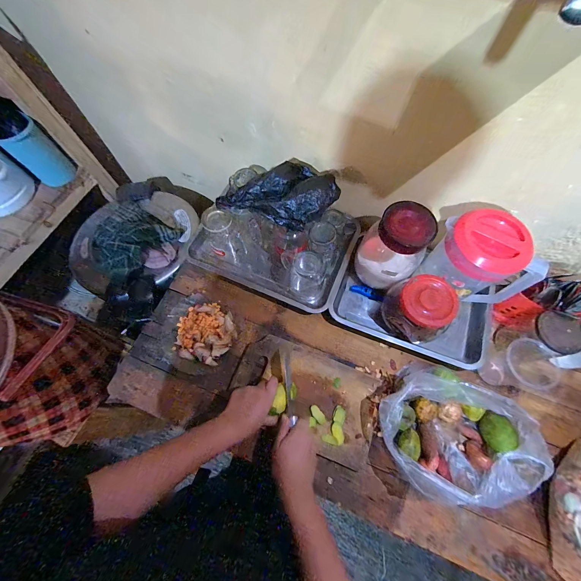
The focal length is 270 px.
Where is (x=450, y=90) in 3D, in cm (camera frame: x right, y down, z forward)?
(23.9, -29.9, 40.8)

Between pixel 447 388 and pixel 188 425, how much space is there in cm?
51.5

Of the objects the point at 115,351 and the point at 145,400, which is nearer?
the point at 145,400

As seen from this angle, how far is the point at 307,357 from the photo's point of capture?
59.1cm

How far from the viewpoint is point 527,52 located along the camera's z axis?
13.41 inches

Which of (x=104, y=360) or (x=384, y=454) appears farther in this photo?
(x=104, y=360)

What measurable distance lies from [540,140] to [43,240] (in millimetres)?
1258

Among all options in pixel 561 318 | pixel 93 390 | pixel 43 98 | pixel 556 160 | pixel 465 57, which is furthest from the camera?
pixel 43 98

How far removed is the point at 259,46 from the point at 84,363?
72.8cm

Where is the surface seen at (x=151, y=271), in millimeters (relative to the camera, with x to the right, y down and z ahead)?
(-368, -50, 722)

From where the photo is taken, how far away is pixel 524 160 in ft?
1.412

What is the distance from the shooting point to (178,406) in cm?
56.9

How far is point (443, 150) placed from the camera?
18.73 inches

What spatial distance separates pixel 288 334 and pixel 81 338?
0.464 metres

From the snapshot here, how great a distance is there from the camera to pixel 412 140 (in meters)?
0.487

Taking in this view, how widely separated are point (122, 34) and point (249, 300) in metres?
0.654

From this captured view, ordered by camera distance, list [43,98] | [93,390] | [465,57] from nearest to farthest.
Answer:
1. [465,57]
2. [93,390]
3. [43,98]

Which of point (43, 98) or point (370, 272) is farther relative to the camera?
point (43, 98)

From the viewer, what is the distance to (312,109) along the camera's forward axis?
515 millimetres

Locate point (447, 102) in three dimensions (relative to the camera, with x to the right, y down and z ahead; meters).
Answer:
(0.242, -0.291, 0.421)

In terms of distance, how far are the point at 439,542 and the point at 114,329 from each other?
821mm

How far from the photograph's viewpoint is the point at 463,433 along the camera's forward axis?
0.546 meters

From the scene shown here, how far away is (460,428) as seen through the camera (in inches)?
21.72
